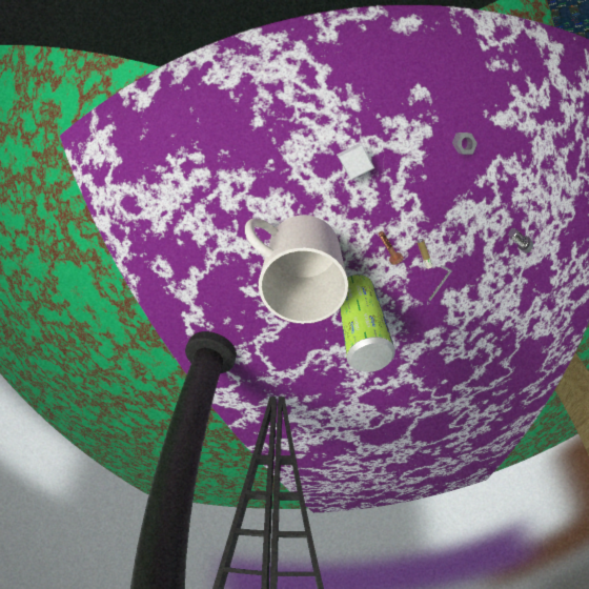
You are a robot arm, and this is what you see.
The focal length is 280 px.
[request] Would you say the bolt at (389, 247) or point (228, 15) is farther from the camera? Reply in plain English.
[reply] For the bolt at (389, 247) versus point (228, 15), the deeper object is point (228, 15).
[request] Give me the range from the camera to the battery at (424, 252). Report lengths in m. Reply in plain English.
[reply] The battery at (424, 252) lies at roughly 0.351 m from the camera.
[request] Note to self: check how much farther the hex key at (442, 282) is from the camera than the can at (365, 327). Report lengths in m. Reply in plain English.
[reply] Relative to the can at (365, 327), the hex key at (442, 282) is further back by 0.091 m.
